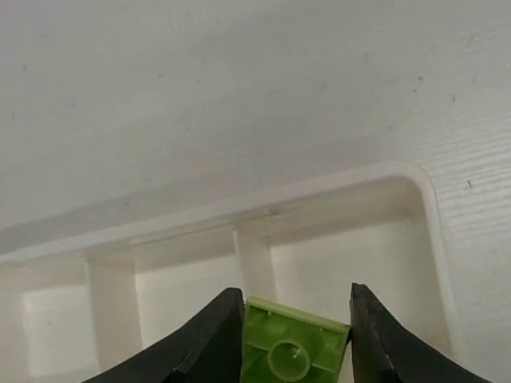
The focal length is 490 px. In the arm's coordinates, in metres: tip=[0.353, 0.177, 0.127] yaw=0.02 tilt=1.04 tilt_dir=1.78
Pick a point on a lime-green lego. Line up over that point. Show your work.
Lime-green lego: pixel (294, 349)
Spot straight below the gripper: (297, 297)
Offset right in the picture: about 0.002 m
Offset up in the picture: about -0.015 m
Picture right, in the arm's axes = (cos(yaw), sin(yaw)) = (cos(0.02), sin(0.02)) = (1.000, 0.020)
Picture up, in the arm's axes = (-sin(yaw), cos(yaw)) = (-0.020, 1.000)
Move = offset right * picture right + offset up * picture up = 0.002 * (1.000, 0.020) + (-0.015) * (-0.020, 1.000) = (0.002, -0.015) m
Goal = tip + move = (0.353, 0.177) + (0.002, -0.015) = (0.355, 0.162) m
Distance to move = sqrt(0.002^2 + (-0.015)^2) = 0.015 m
Lined up before moving (within 0.02 m)? 0.015 < 0.02, so yes
